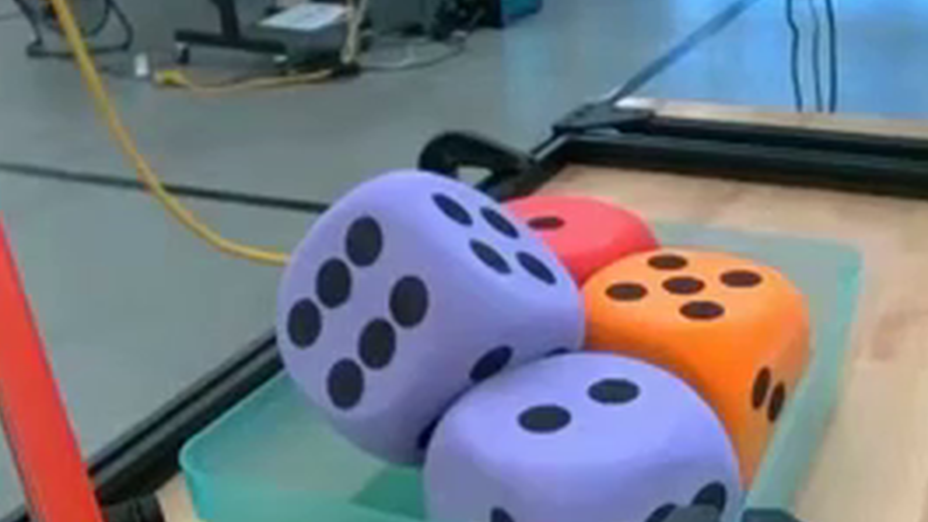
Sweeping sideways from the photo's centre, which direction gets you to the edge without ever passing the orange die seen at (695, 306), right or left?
Left
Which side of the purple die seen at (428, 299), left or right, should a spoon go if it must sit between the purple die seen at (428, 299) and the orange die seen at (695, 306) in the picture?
Right
